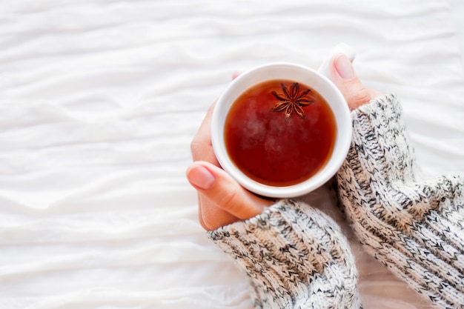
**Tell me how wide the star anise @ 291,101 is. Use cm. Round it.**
3 cm.

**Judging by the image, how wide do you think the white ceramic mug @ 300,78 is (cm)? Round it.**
9 cm.

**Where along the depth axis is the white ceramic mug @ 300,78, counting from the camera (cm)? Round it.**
44 cm.

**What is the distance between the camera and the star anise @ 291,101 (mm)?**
449 mm.

